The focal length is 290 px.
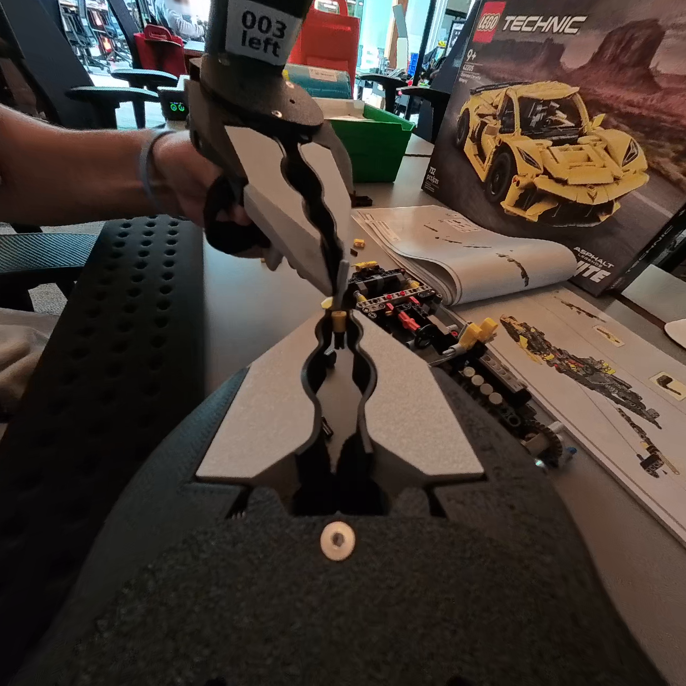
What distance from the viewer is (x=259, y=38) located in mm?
165

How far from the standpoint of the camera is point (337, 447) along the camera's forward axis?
0.633ft

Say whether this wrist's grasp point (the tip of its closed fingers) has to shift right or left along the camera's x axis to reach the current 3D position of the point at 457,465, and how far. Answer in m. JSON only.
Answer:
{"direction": "right", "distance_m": 0.027}

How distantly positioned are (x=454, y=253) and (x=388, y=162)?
1.072 feet

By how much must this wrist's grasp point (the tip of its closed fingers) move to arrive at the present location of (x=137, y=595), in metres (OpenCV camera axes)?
(-0.030, 0.053, -0.109)

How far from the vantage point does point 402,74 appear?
299.3 cm

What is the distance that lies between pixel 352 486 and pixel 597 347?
29.6 cm

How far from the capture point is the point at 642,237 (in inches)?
12.64

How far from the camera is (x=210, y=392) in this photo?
210 millimetres

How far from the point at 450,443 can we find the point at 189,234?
34.8 centimetres

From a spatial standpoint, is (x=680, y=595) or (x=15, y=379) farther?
(x=15, y=379)

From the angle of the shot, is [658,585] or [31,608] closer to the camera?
[31,608]

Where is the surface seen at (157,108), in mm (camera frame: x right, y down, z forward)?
(-1512, -1907, 2344)

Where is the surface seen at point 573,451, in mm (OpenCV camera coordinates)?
(163, 77, 204)

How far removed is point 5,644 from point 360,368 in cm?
16.3

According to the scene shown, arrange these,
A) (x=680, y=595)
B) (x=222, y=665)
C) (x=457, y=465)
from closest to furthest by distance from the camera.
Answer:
(x=222, y=665), (x=457, y=465), (x=680, y=595)

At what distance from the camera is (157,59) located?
2.25 meters

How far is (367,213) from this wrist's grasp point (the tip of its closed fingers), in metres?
0.38

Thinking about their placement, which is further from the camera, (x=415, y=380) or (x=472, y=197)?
(x=472, y=197)

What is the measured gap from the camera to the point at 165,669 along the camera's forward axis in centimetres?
3.7

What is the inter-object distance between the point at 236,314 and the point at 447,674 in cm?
27.0

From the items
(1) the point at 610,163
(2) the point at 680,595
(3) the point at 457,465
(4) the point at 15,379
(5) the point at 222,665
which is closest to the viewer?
(5) the point at 222,665

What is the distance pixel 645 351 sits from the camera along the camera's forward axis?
0.30 metres

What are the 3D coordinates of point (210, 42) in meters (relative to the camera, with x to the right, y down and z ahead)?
(-0.077, -0.175, 0.167)

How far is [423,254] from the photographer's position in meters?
0.37

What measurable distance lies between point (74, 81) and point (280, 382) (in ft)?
5.26

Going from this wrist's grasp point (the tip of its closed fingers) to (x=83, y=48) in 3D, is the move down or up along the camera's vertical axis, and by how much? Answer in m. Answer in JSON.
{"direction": "up", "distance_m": 3.981}
